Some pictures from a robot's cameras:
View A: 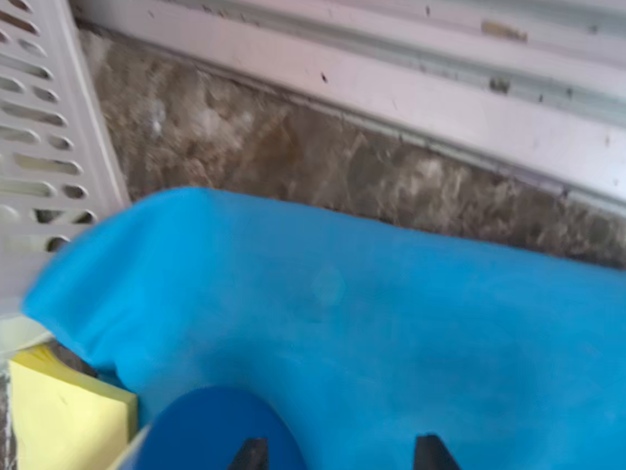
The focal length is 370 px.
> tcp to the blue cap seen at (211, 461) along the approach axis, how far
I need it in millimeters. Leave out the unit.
16
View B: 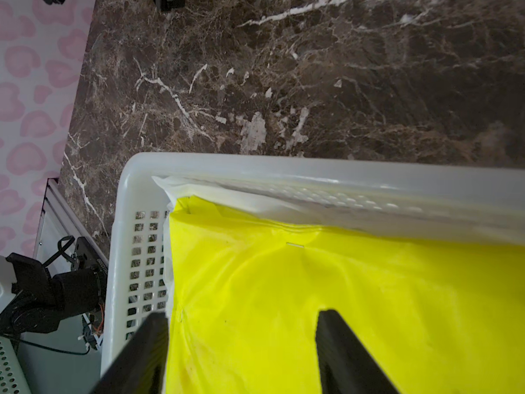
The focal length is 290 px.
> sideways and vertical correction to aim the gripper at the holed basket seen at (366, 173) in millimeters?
56 to the right and 26 up
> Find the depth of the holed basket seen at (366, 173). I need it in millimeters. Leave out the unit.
129
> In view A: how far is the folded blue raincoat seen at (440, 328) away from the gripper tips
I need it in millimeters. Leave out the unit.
52
